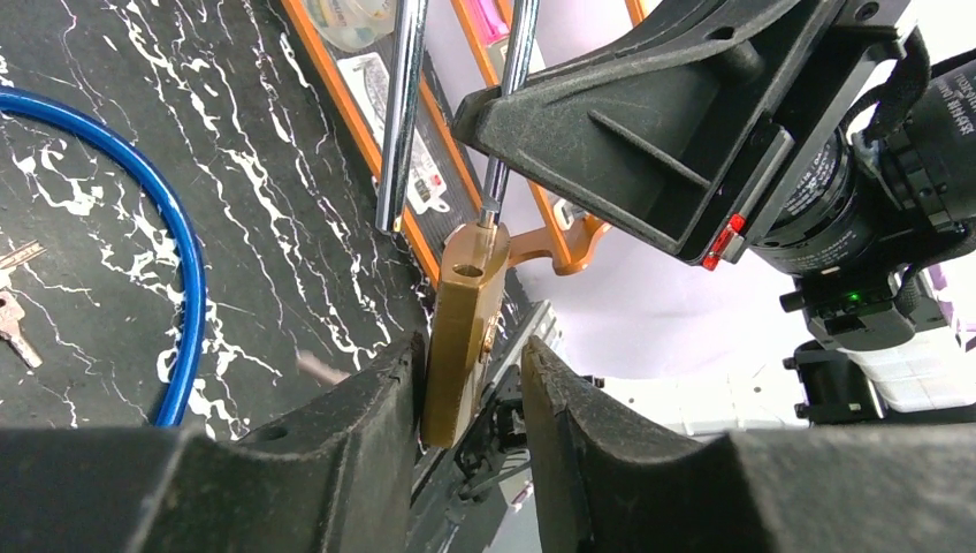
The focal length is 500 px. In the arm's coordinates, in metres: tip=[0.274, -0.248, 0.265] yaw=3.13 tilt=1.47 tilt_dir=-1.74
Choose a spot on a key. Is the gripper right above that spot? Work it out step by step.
Key: at (29, 357)
Going straight down, the gripper lands at: (76, 430)
Gap right in the picture ≈ -0.032 m
Gap up in the picture ≈ 0.031 m
Picture right, in the arm's axes = (cos(yaw), sin(yaw)) = (cos(3.13), sin(3.13)) = (-1.000, 0.012)
Picture up, in the arm's axes = (-sin(yaw), cos(yaw)) = (-0.012, -1.000)
Move = gap right × picture right + gap up × picture up = -0.032 × (-1.000, 0.012) + 0.031 × (-0.012, -1.000) = (0.032, -0.031) m
New position = tip + move = (0.274, -0.248) + (0.032, -0.031) = (0.306, -0.279) m
Distance to move = √(0.032² + (-0.031)²) = 0.045 m
Lined up (within 0.02 m)? 0.045 ≥ 0.02, so no
